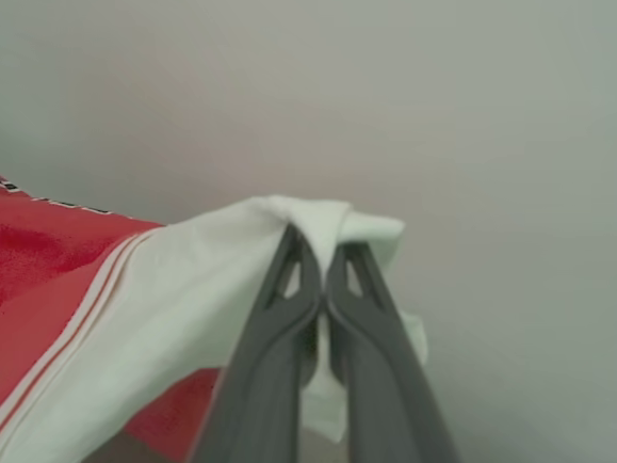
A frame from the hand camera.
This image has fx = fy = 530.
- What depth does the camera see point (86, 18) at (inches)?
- 15.7 inches.
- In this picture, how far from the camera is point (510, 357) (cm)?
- 43.0 centimetres, roughly.
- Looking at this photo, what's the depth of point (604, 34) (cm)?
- Around 27.1 centimetres.
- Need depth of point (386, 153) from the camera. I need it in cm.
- 36.4 centimetres or so.
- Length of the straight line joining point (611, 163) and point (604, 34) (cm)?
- Estimated: 7.9 centimetres.
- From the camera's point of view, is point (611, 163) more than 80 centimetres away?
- No.
